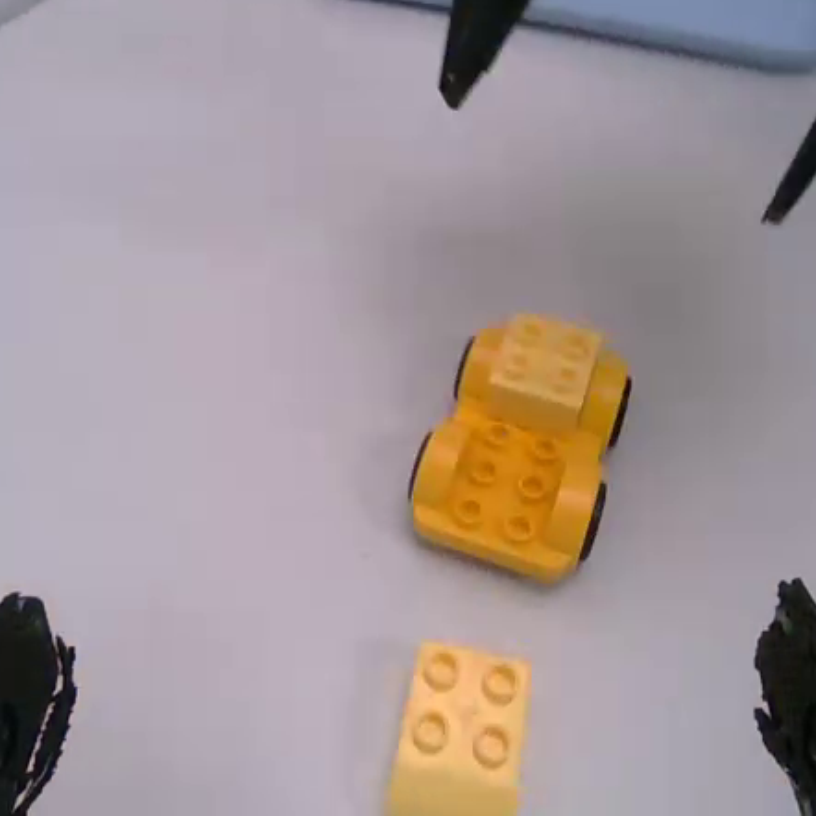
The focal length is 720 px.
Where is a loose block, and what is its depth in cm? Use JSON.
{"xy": [460, 733], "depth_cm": 18.4}
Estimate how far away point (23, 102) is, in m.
0.44
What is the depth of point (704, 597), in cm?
22.7
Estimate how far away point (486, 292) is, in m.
0.32
